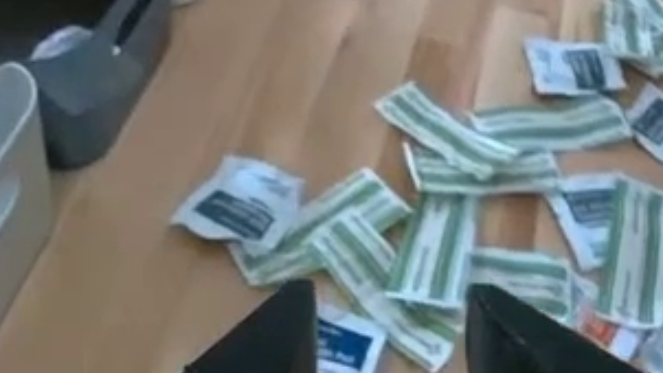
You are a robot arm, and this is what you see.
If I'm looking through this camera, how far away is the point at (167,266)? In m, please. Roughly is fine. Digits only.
0.33
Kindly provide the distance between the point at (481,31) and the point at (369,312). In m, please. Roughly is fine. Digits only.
0.22
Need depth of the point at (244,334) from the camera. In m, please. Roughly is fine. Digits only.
0.08
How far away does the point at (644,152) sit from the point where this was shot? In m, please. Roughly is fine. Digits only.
0.40
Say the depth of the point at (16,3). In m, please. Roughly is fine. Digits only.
0.43
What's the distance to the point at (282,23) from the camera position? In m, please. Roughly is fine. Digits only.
0.44
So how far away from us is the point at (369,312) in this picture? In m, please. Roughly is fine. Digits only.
0.32
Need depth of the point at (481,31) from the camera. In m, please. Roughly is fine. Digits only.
0.45
